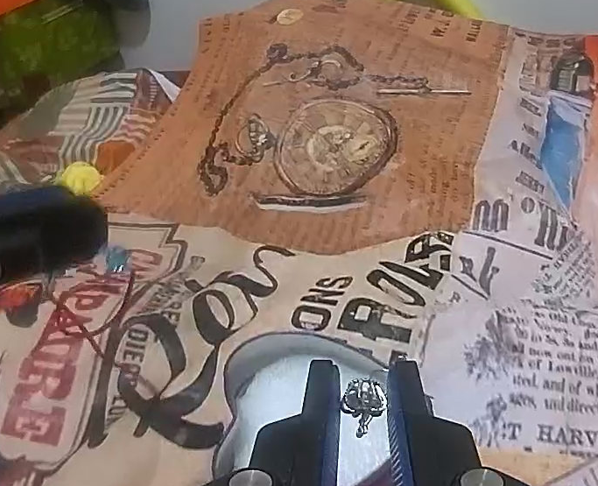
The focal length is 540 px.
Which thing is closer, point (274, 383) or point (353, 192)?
point (274, 383)

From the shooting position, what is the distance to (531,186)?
0.468m

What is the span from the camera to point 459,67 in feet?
2.046

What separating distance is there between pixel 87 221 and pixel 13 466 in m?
0.211

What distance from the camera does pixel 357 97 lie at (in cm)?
58.5

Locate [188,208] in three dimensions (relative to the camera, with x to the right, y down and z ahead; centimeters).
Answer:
(-11.1, -3.4, 53.9)

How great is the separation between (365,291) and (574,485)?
164mm

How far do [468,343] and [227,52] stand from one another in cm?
51.6

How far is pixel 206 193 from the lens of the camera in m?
0.549

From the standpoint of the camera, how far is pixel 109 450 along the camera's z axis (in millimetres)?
255

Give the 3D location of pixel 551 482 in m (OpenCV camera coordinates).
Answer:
(0.113, 0.110, 0.210)

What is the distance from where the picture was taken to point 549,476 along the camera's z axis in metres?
0.212

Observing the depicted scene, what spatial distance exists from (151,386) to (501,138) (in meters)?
0.393

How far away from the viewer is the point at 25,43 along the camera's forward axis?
4.446ft

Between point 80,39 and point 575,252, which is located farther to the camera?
point 80,39

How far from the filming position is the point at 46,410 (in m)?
0.288

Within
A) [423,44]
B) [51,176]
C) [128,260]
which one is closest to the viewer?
[128,260]

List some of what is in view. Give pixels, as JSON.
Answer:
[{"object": "small silver charm", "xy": [364, 399]}]
